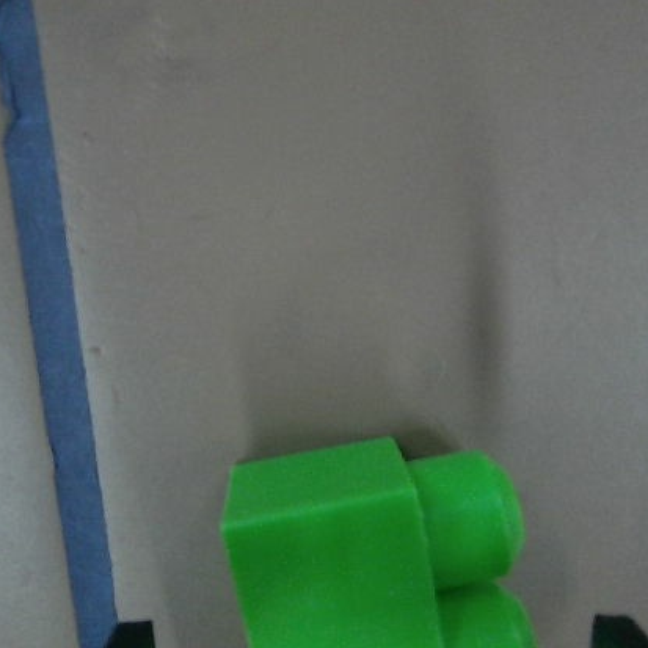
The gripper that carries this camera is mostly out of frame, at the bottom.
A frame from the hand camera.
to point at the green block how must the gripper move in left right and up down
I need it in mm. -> left 3 mm, then up 27 mm
